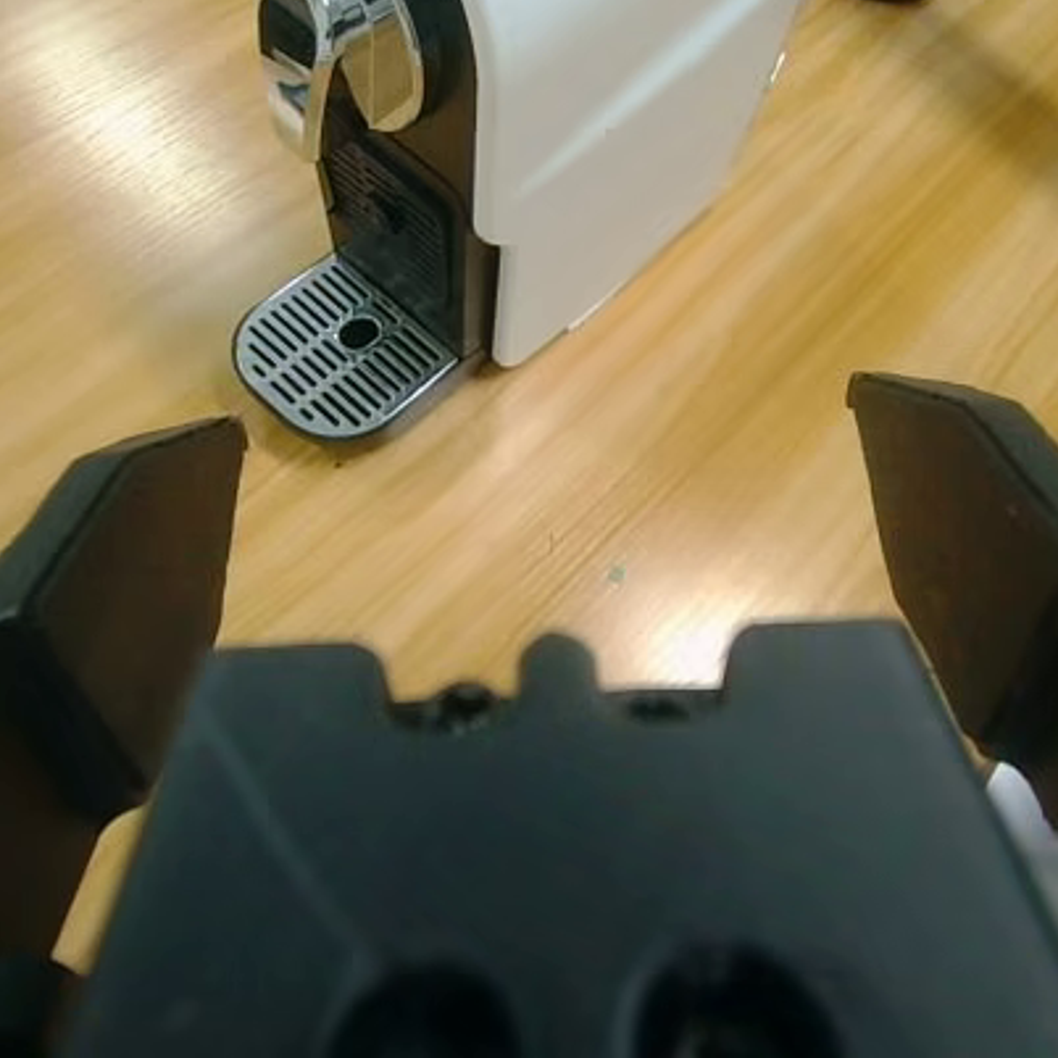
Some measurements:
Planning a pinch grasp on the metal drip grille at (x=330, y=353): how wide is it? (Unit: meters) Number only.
0.081

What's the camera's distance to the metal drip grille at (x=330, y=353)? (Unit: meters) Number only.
0.346

